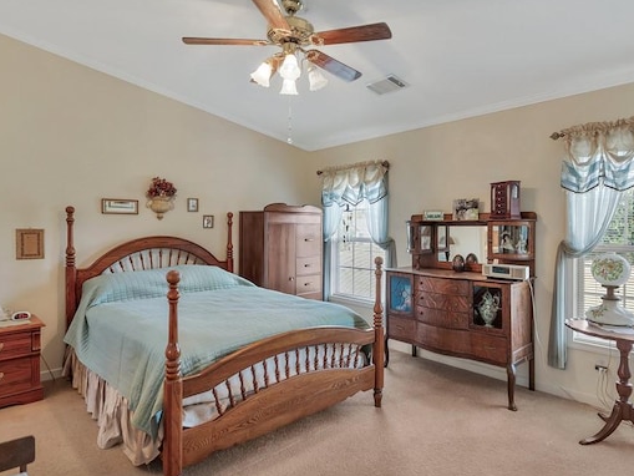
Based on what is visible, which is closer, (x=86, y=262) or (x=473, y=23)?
(x=473, y=23)

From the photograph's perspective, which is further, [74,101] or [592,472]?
[74,101]

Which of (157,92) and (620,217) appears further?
(157,92)

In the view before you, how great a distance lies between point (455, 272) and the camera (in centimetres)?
377

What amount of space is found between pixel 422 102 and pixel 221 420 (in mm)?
3244

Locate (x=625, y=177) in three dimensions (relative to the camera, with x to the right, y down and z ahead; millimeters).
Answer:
(2289, -447, 2909)

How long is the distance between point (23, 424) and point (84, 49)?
316cm

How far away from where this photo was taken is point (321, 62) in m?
2.55

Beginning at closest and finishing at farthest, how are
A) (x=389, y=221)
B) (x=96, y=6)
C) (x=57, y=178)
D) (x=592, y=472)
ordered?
(x=592, y=472) → (x=96, y=6) → (x=57, y=178) → (x=389, y=221)

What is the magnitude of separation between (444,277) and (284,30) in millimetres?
2342

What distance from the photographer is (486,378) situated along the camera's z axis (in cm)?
376

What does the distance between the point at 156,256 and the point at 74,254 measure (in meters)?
0.79

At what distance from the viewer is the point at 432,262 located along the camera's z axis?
414 cm

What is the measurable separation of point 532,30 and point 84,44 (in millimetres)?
3645

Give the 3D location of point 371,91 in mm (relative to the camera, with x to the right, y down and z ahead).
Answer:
(521, -1382, 3772)

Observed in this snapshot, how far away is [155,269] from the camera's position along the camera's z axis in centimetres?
413

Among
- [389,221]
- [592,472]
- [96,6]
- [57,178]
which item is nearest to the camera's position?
[592,472]

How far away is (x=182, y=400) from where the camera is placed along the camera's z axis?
2124 millimetres

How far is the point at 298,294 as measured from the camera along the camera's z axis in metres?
4.97

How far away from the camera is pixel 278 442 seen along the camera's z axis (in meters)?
2.66

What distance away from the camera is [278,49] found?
321cm

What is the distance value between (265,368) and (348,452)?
755 mm

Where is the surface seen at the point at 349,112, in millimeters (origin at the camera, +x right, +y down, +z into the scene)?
(356, -1359, 4343)
